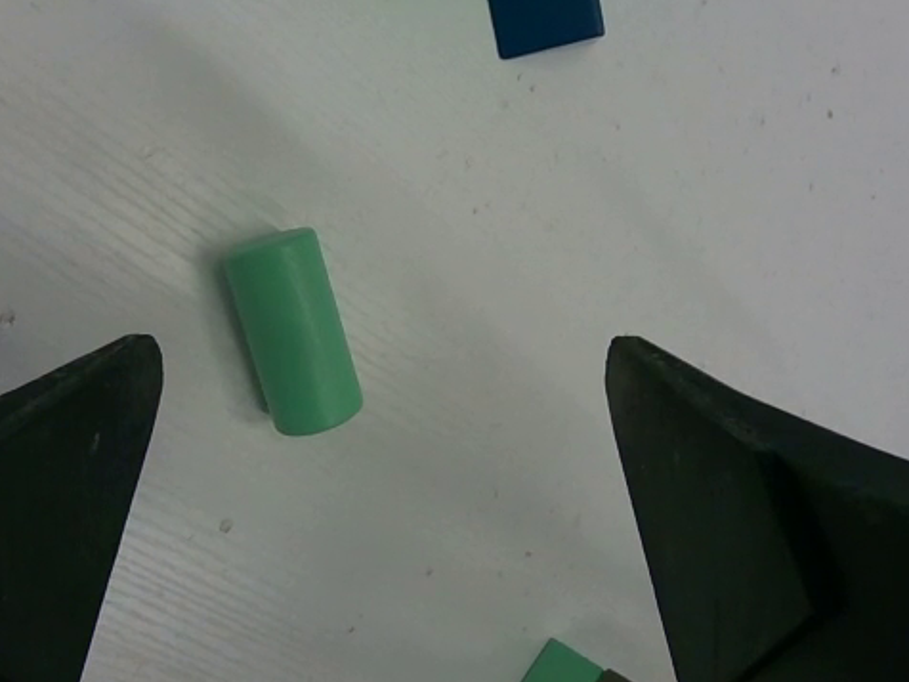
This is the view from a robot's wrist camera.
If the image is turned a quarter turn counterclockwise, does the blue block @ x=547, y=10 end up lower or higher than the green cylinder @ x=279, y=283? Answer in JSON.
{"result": "higher"}

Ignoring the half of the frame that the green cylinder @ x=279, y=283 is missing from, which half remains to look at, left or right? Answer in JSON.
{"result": "left"}

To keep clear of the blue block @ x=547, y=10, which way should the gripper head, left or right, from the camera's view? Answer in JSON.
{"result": "left"}

